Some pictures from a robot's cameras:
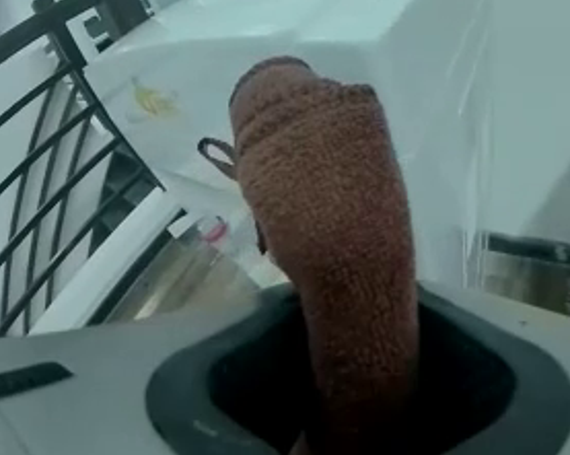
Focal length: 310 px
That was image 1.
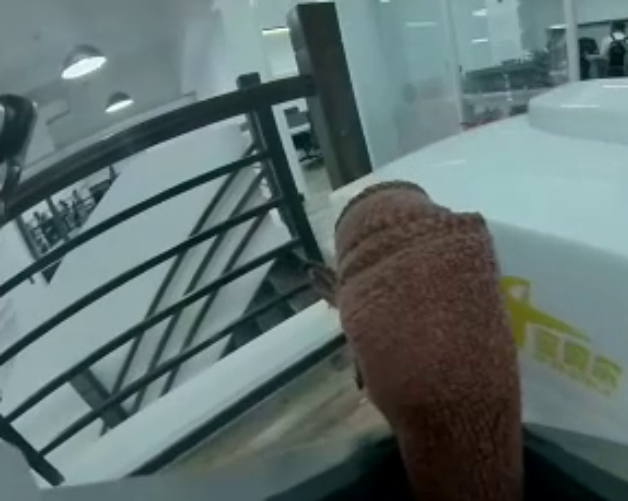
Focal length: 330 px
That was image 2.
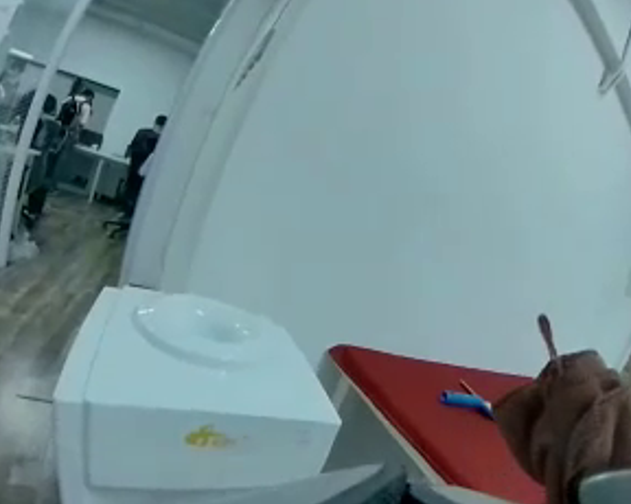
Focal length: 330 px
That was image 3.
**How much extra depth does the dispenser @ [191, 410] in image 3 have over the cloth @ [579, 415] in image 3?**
0.165 metres.

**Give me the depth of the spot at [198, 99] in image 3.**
It's about 2.264 metres away.

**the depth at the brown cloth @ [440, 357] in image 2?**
Close to 0.068 metres.

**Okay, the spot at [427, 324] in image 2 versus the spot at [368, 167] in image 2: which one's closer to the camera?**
The spot at [427, 324] in image 2.

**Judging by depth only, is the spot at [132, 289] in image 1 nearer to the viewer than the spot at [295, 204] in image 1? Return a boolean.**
false

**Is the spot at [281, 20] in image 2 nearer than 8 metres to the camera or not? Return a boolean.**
true

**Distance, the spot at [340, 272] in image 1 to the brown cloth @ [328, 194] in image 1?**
It comes to 0.020 metres.

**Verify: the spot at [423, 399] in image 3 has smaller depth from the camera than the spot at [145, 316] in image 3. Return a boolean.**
false

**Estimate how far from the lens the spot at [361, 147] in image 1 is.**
It's 0.074 metres away.

